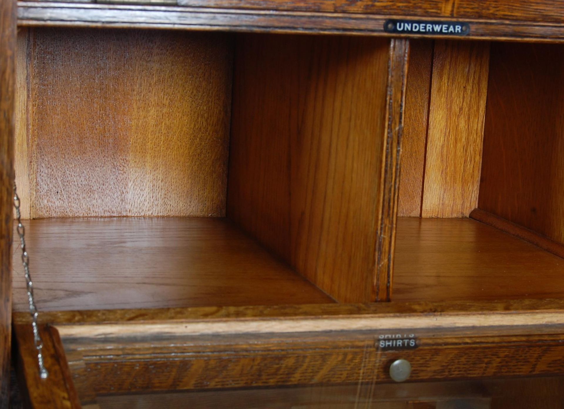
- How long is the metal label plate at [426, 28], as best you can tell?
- ~62 millimeters.
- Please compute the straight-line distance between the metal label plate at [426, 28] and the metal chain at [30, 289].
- ~340 millimeters.
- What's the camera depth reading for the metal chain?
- ~768 millimeters.
